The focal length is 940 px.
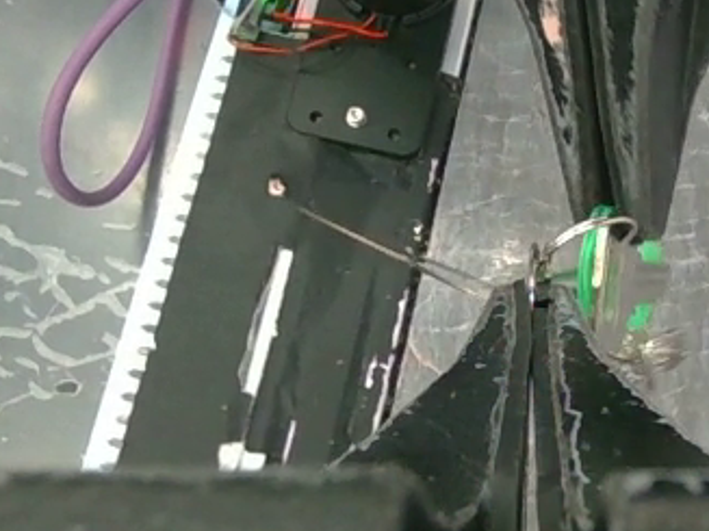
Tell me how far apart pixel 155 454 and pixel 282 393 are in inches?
2.45

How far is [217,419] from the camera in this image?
466 millimetres

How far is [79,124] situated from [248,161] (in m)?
0.085

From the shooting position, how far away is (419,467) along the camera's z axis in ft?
0.270

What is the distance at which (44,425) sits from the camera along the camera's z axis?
47.0cm

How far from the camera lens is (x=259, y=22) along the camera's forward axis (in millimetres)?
495

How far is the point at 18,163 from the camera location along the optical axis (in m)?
0.493

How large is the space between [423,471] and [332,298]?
0.392 metres

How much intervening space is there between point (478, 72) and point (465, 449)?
428 mm

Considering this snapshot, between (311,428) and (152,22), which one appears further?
(152,22)

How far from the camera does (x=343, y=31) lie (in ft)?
1.592

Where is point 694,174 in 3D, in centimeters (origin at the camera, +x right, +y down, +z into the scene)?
(18.1, -4.8, 47.7)

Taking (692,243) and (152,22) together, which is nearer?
(692,243)

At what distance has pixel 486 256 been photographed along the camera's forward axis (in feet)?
1.559

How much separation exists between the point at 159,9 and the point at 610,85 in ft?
1.312

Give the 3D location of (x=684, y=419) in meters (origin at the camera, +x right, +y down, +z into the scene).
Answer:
(0.165, 0.078, 0.455)

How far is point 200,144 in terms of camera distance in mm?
490

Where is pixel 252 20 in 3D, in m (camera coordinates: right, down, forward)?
(-0.050, -0.126, 0.491)

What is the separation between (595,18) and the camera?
0.451 ft
